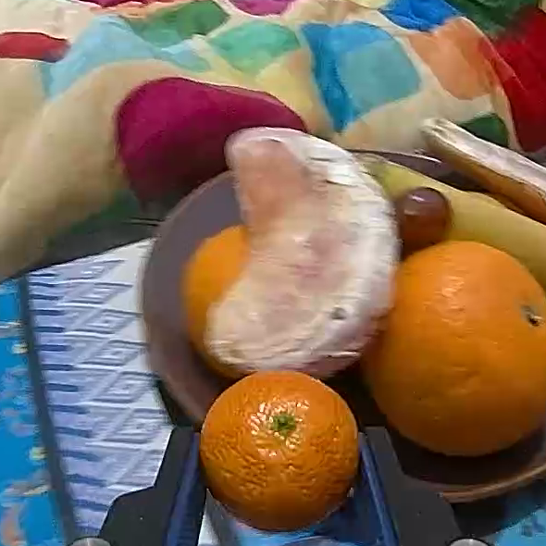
Is the banana farther from the left or right edge of the photo? Answer in JSON.
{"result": "left"}

If I flick the banana sideways toward whichever left-or-right border of the image is farthest, does it go right or left? Answer in JSON.
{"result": "left"}

Once the picture is rotated 180 degrees, which would have the larger top-origin y pixel value, the banana or the small mandarin at pixel x=278, y=451? Answer in JSON.
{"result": "the banana"}

If paint floods the photo upward from the bottom, does the dark grape at pixel x=422, y=215 stay clear of it longer than the small mandarin at pixel x=278, y=451? Answer in JSON.
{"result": "yes"}

If a tape measure were stretched from the dark grape at pixel x=422, y=215 to the small mandarin at pixel x=278, y=451, which way would it unroll in the image, left or right? Answer in JSON.
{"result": "left"}

